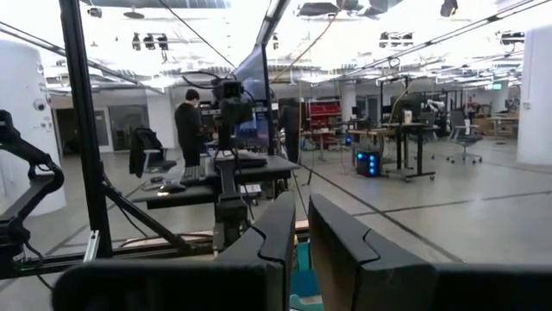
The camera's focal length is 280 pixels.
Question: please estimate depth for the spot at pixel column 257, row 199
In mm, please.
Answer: 3993 mm

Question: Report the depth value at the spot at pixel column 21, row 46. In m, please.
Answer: 3.186 m

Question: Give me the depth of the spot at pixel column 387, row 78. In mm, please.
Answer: 5514 mm

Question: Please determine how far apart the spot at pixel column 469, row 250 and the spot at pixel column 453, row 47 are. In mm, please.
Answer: 4453 mm

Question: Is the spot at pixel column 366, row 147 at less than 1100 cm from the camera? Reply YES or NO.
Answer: YES

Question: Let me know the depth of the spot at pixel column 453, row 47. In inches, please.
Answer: 210.0 in

